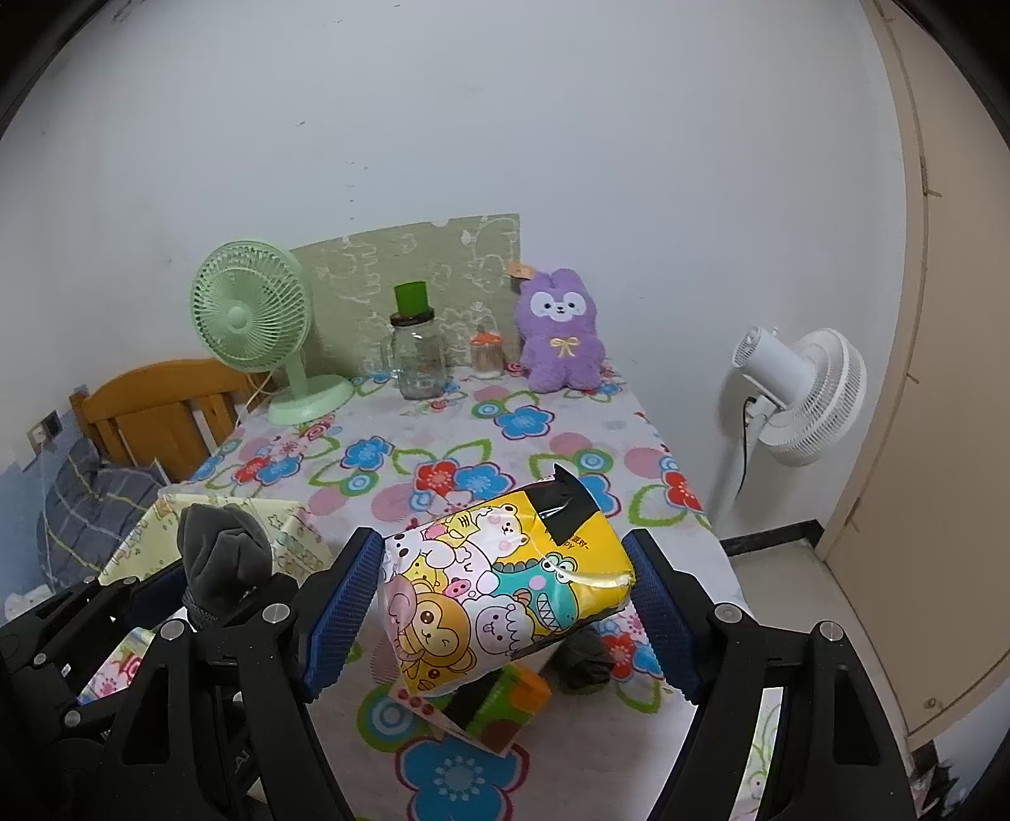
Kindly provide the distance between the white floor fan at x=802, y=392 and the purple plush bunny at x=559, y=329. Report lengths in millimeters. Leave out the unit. 473
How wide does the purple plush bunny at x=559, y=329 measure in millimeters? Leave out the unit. 131
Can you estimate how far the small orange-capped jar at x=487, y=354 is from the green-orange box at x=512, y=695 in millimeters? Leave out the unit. 551
